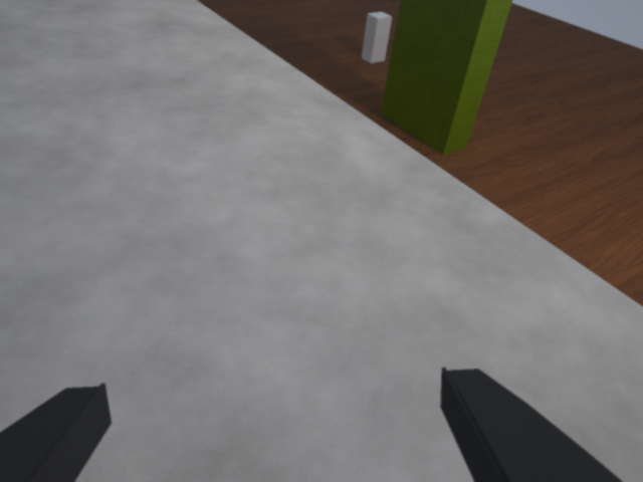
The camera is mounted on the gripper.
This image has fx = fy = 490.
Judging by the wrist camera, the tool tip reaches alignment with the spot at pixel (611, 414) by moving down.
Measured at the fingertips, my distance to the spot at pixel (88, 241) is 23 cm.
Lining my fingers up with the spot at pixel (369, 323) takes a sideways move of 4 cm to the right.
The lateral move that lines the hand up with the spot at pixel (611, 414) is 16 cm to the right.
